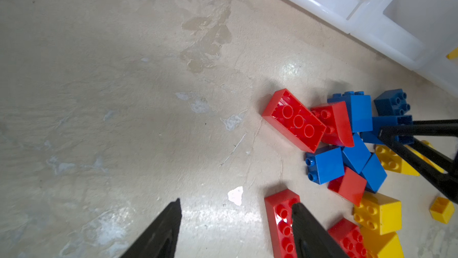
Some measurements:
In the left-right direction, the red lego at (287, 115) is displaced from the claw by 5 cm to the right.
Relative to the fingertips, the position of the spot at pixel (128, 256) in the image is lower.
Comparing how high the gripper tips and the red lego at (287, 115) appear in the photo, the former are lower.
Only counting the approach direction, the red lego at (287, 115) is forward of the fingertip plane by 10 cm.
